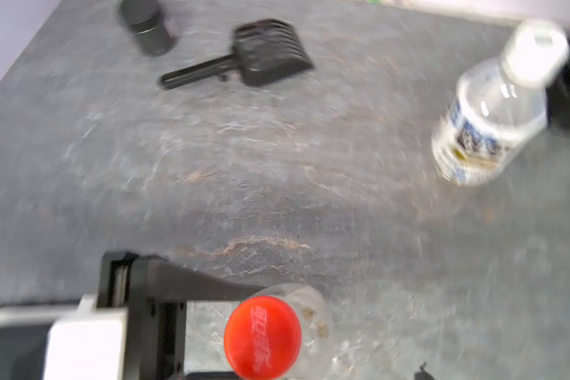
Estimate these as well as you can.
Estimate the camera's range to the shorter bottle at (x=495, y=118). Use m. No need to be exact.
0.22 m
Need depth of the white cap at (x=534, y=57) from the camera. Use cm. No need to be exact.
19 cm
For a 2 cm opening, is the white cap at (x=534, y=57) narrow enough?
No
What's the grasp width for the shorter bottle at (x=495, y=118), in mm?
67 mm
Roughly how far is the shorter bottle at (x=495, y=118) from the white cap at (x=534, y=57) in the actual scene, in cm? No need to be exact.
4 cm
